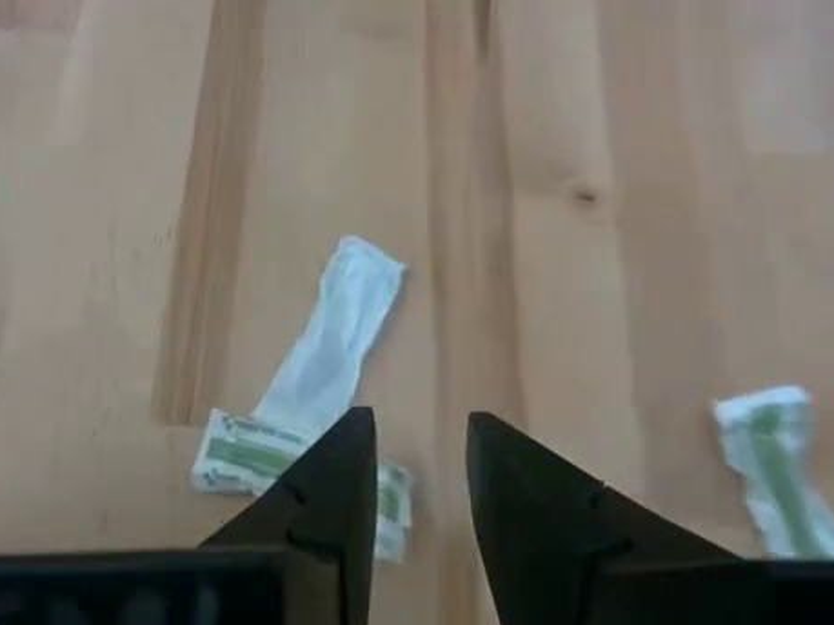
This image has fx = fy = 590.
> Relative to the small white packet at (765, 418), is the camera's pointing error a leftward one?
Yes.
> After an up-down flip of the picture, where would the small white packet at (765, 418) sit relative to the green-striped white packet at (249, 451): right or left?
Right.
